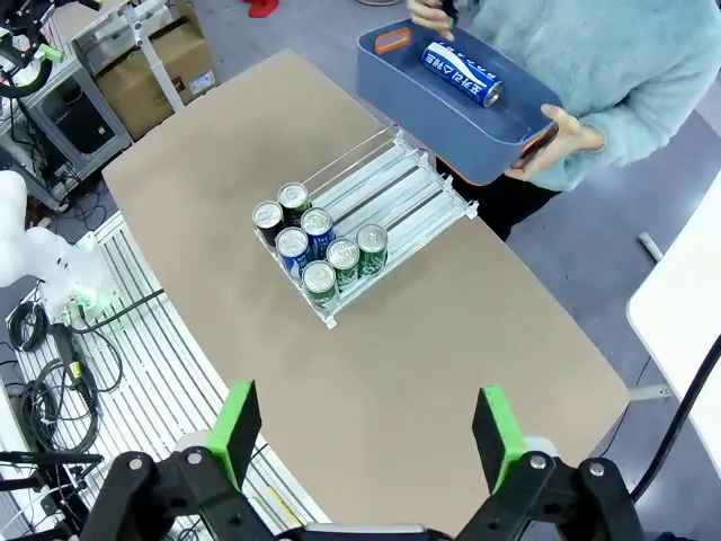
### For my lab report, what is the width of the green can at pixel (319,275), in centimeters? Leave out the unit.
5

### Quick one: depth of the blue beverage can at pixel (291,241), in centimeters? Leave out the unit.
63

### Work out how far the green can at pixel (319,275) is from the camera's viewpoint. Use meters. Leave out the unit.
0.62

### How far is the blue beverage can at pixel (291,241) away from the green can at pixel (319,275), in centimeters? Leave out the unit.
7

